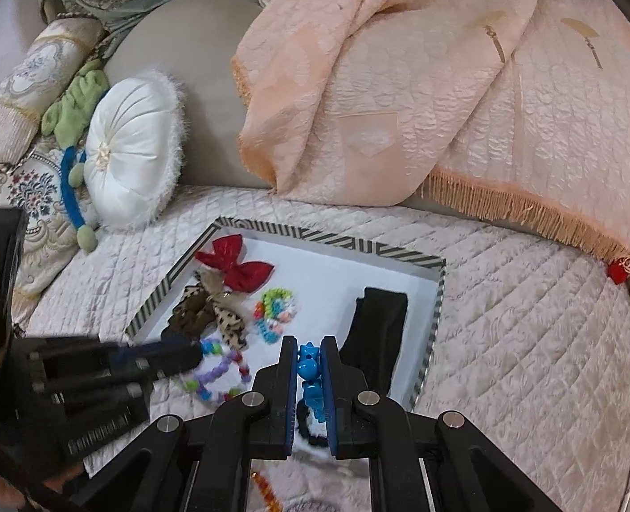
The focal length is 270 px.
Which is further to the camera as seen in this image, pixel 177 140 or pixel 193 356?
pixel 177 140

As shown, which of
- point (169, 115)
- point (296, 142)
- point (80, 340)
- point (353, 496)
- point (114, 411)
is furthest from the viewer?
point (169, 115)

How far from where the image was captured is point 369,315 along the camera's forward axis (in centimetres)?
24.5

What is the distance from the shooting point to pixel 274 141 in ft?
1.328

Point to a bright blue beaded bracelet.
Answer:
[309, 371]

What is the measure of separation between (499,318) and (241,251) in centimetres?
34.6

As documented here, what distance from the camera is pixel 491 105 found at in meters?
0.237

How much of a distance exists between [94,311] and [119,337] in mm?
112

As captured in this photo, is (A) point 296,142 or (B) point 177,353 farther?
(A) point 296,142

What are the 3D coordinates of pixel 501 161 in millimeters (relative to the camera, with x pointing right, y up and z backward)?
(229, 120, -266)

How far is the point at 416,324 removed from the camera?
0.263m

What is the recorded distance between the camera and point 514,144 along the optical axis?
0.813 ft

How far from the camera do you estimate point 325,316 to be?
0.951ft

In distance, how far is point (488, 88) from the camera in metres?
0.227

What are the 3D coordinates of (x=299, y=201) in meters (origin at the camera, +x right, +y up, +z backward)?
(-0.026, 0.093, -0.464)

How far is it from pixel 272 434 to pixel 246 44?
521 millimetres

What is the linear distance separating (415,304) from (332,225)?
17.4cm

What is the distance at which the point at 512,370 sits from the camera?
0.204 metres
